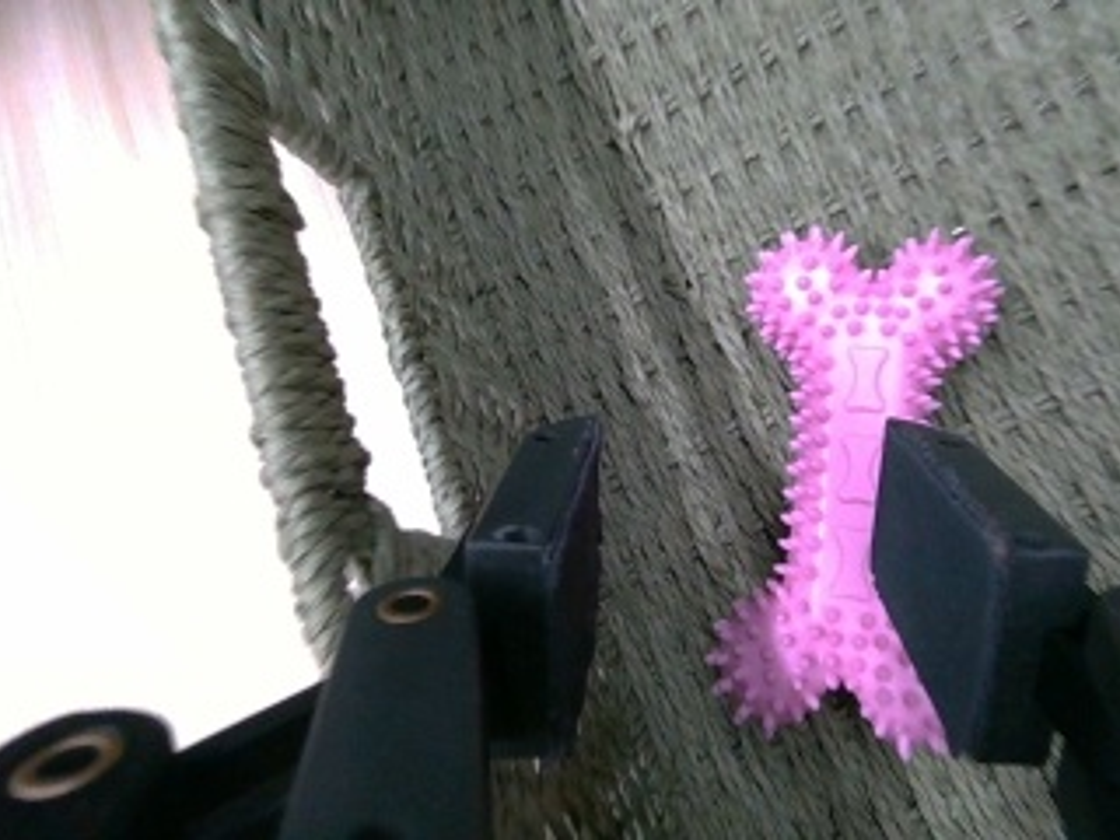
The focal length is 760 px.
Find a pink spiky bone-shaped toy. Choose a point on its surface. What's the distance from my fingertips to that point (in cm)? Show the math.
Where the fingertips would meet: pixel (724, 464), depth ~ 11.2 cm
Pink spiky bone-shaped toy: pixel (869, 330), depth ~ 17.3 cm
Forward = object depth - fingertip depth = 17.3 - 11.2 = 6.1 cm
Right of the fingertips ~ 3.8 cm
Down from the fingertips ~ -2.7 cm
Distance = sqrt(forward**2 + right**2 + down**2) = sqrt(6.1**2 + 3.8**2 + (-2.7)**2) = 7.7 cm
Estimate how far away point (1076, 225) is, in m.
0.20
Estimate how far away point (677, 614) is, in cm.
19.9
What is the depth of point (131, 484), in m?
0.25
